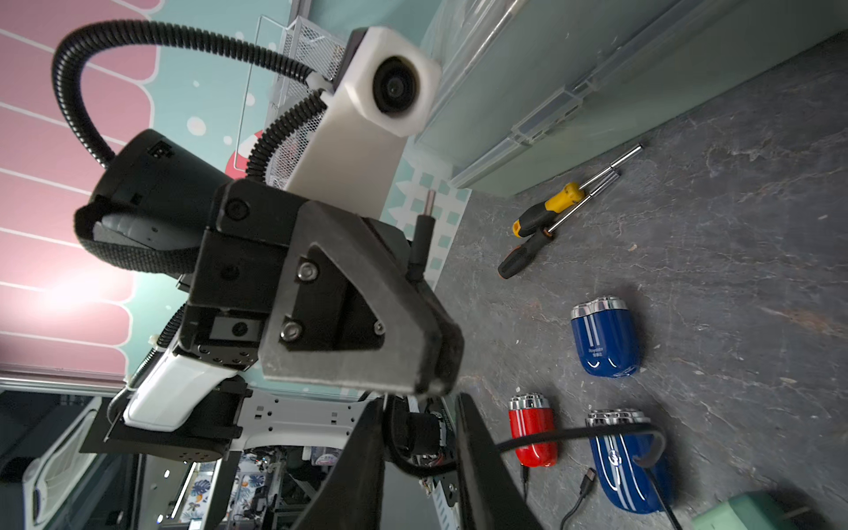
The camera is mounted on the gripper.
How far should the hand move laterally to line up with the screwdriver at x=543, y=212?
Right: 0.171 meters.
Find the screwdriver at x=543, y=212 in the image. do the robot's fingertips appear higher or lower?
Lower.
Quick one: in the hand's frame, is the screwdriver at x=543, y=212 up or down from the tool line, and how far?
Down: 0.043 meters.
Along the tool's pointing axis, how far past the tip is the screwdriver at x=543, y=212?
About 0.329 meters.
